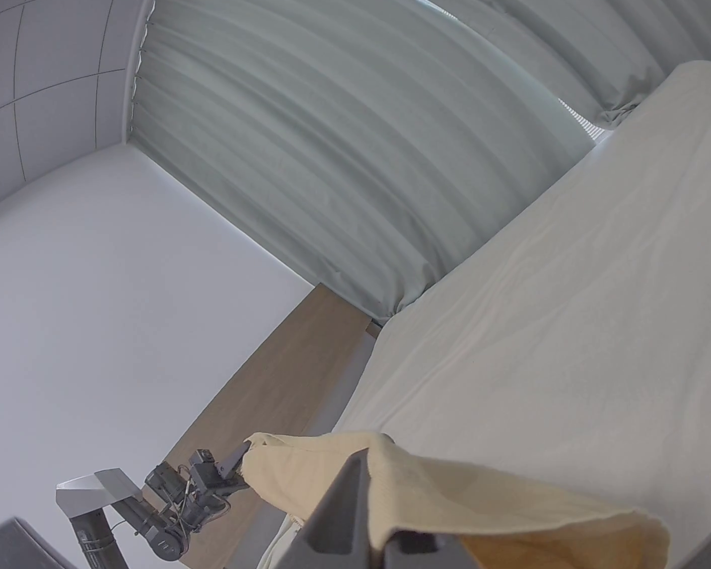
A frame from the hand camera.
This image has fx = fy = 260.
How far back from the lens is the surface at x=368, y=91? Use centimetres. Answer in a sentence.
In camera coordinates, the surface at x=368, y=91 has a depth of 96cm.

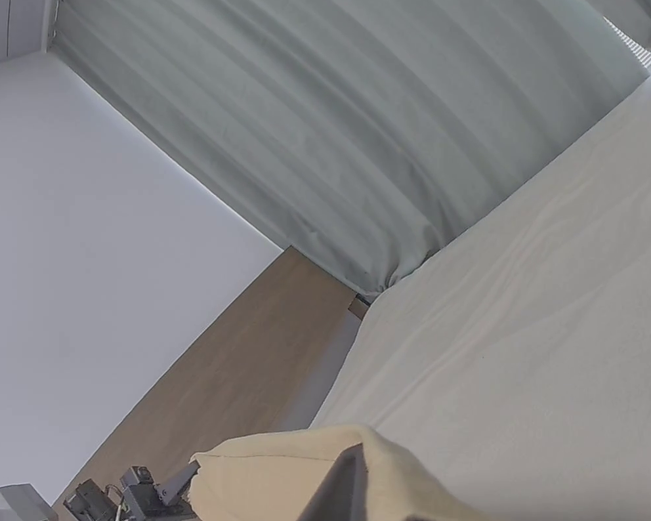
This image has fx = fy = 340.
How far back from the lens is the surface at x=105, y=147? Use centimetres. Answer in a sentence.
In camera coordinates, the surface at x=105, y=147 has a depth of 152cm.

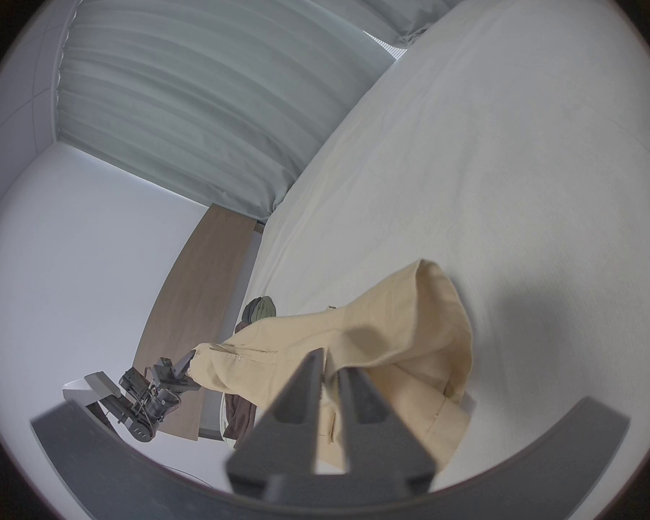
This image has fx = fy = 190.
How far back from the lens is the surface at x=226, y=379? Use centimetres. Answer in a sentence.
In camera coordinates, the surface at x=226, y=379 has a depth of 23cm.

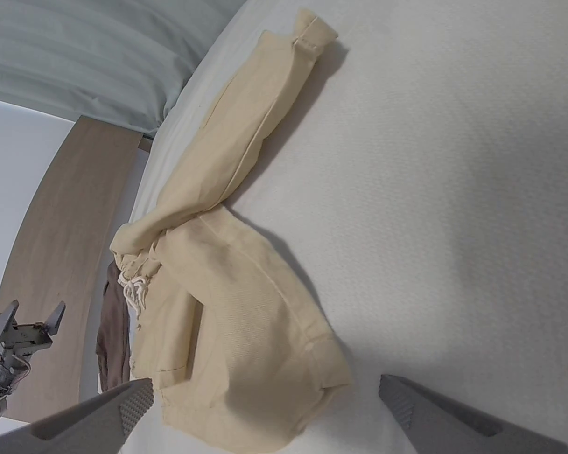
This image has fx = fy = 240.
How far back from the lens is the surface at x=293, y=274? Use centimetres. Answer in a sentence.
In camera coordinates, the surface at x=293, y=274 has a depth of 12cm.

